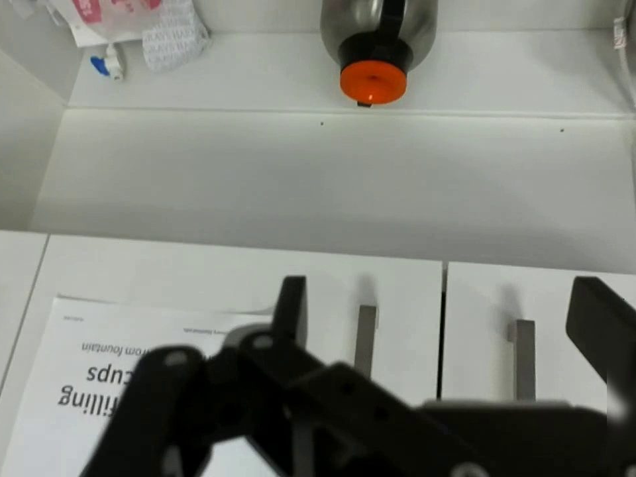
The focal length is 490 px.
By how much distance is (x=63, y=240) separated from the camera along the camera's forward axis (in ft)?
1.427

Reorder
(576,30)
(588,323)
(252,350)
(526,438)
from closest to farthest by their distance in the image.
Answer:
1. (526,438)
2. (252,350)
3. (588,323)
4. (576,30)

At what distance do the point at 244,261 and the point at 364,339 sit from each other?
119mm

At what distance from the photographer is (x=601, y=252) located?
68.4cm

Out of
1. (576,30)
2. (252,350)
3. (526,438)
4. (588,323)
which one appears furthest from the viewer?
(576,30)

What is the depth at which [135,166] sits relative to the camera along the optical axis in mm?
852

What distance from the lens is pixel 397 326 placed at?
361 mm

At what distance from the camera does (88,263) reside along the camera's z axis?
0.420 m

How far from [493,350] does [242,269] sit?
0.202 metres

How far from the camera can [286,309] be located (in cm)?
13.2

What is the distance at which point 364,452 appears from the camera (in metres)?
0.078

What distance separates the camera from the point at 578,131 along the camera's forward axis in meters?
0.728

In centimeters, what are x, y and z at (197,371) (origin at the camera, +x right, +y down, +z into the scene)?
(-2.5, 2.8, 10.4)

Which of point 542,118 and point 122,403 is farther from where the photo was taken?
point 542,118

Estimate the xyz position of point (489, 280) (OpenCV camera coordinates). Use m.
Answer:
(0.130, 0.032, 0.360)

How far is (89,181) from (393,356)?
700mm

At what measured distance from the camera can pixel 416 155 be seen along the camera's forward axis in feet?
2.511

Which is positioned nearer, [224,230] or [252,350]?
[252,350]

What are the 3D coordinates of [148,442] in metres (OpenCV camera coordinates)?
(-0.029, 0.035, 0.085)

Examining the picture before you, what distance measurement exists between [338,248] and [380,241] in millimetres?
66

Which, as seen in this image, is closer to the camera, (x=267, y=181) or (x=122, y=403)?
(x=122, y=403)

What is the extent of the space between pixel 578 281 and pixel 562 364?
8.56 inches

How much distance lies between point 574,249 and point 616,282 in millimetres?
374
